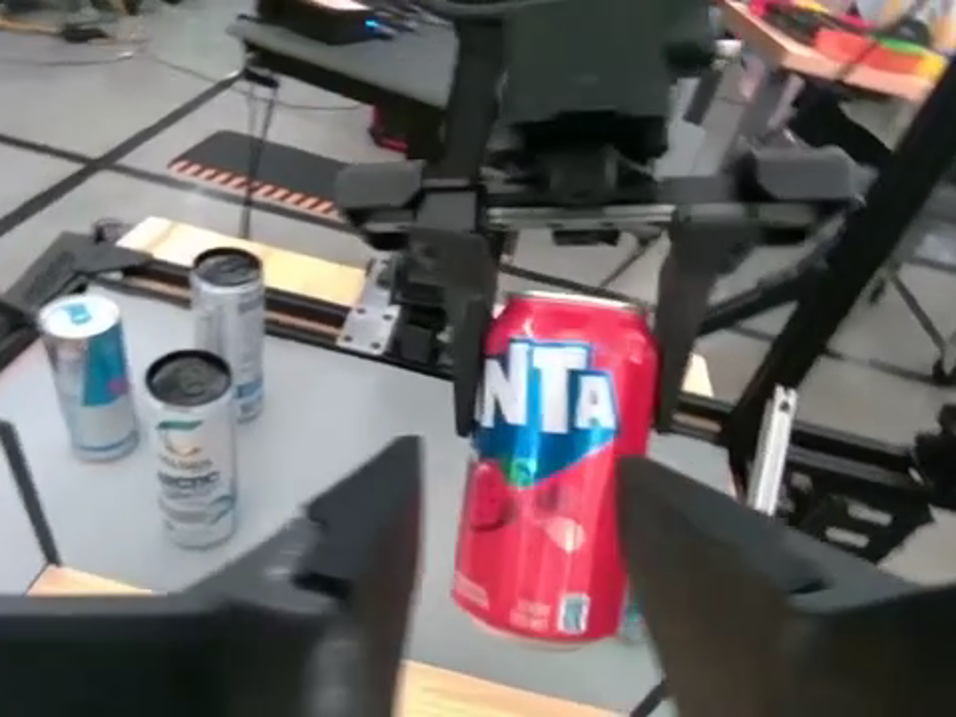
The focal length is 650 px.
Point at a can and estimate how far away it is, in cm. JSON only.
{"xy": [554, 469], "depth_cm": 21.4}
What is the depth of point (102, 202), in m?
2.476
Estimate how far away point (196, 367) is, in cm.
43.6
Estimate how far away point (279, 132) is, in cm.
325.4
